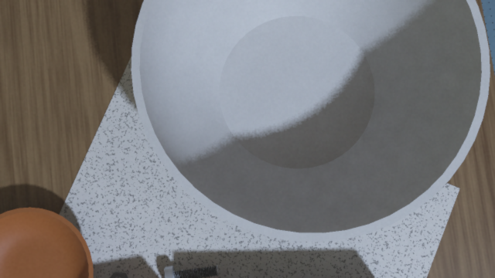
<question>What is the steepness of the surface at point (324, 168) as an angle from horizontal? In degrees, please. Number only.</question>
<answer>44</answer>
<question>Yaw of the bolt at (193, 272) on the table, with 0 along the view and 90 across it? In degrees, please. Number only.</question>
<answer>82</answer>
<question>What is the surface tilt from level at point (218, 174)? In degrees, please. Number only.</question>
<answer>58</answer>
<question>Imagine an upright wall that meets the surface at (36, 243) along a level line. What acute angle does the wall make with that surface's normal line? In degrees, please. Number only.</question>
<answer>0</answer>
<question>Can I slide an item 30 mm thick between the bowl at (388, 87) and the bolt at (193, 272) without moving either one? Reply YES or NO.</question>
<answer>YES</answer>
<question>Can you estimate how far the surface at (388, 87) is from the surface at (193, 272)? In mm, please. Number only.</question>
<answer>190</answer>
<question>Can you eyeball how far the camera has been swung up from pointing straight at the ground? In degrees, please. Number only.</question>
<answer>7</answer>
